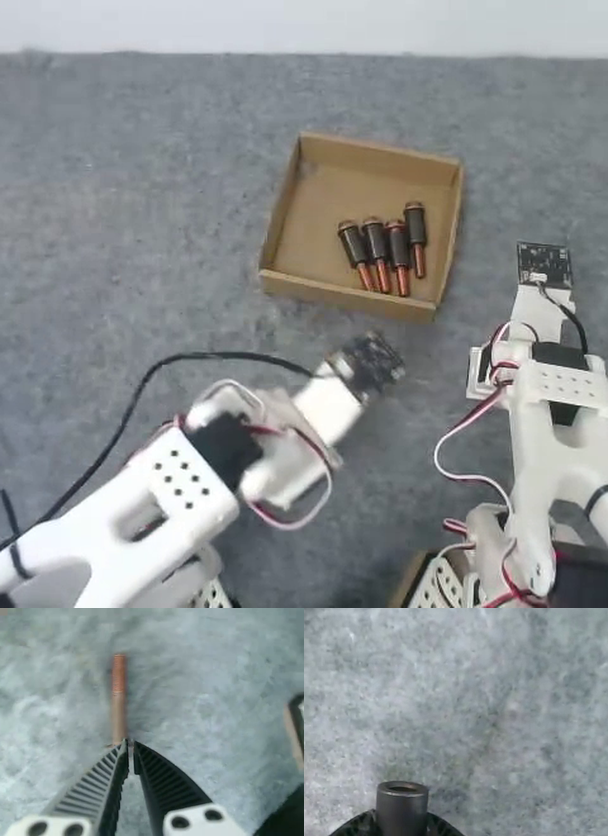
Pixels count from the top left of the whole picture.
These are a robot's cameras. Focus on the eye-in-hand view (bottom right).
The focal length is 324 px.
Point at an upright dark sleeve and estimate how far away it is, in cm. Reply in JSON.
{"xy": [399, 804], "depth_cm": 11.1}
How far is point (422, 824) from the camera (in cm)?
11.6
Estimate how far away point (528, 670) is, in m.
0.121
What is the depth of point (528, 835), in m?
0.132
